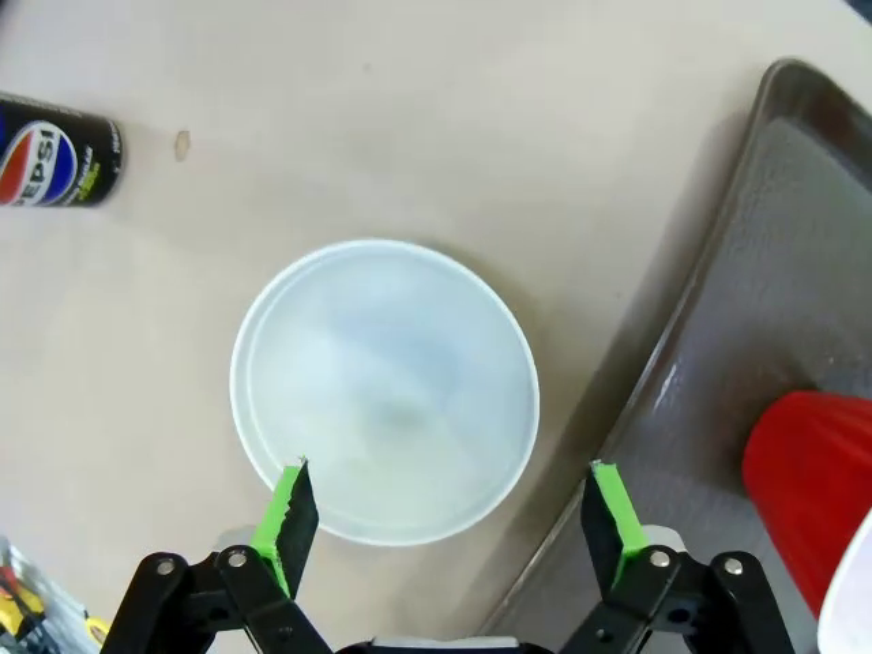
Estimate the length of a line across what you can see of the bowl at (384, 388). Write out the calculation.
Real size: about 11.0 cm
Opposite edges: (259, 294), (511, 487)
Size in the image = sqrt((511 - 259)^2 + (487 - 294)^2) = 317 px
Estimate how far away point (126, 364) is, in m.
0.232
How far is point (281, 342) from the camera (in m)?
0.197
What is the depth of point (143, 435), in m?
0.239
